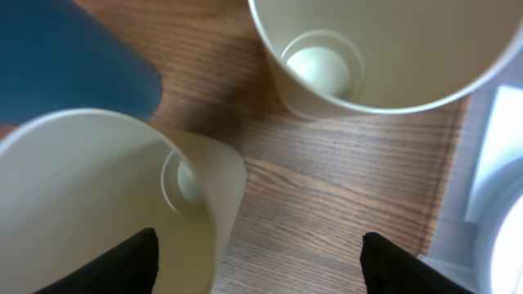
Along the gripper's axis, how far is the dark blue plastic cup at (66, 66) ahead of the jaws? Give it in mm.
67 mm.

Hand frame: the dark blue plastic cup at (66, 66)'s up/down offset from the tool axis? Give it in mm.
Up 51 mm.

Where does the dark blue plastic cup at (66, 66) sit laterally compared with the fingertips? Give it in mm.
Left 99 mm.

